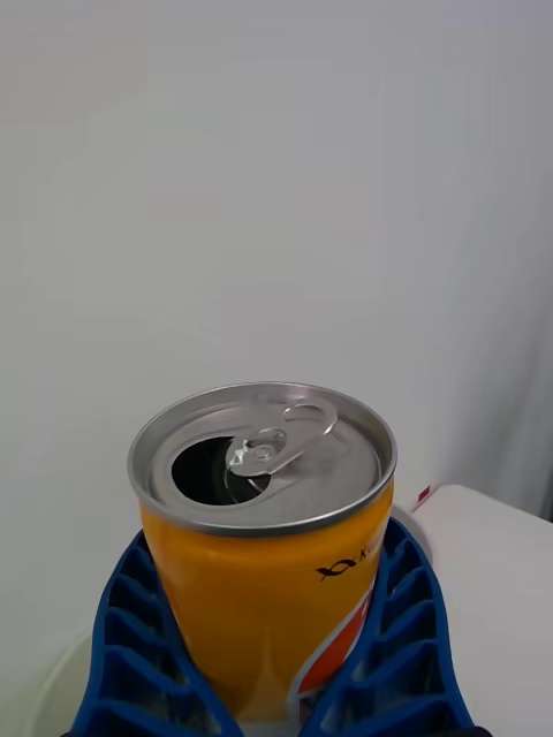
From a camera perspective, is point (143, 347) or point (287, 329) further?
point (287, 329)

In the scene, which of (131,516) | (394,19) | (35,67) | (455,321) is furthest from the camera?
(455,321)

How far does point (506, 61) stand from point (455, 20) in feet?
0.515

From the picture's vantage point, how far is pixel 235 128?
0.383 meters

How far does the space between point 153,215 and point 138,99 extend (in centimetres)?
8.1

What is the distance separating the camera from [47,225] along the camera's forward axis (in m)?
0.305

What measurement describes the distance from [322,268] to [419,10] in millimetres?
314

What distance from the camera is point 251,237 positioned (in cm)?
43.2

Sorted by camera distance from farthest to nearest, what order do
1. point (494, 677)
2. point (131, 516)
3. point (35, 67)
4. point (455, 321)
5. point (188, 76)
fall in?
1. point (455, 321)
2. point (494, 677)
3. point (131, 516)
4. point (188, 76)
5. point (35, 67)

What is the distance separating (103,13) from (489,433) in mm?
984

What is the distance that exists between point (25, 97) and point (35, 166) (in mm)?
39

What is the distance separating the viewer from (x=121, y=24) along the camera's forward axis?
0.305 meters

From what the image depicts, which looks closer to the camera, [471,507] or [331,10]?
[331,10]

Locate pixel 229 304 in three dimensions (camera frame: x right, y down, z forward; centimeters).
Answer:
(-4.3, -6.4, 43.4)

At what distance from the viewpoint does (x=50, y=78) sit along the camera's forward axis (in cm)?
28.4

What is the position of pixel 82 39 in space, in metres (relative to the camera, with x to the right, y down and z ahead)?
(-0.125, -0.215, 0.291)

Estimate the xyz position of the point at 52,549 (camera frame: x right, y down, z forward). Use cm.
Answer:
(-18.0, 14.5, 36.3)

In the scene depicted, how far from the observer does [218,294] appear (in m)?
0.421

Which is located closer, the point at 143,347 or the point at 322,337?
the point at 143,347

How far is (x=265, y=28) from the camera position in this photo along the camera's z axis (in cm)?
38.1

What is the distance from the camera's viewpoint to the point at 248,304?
1.478 feet

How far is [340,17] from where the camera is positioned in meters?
0.434

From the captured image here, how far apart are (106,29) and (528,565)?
85.6cm
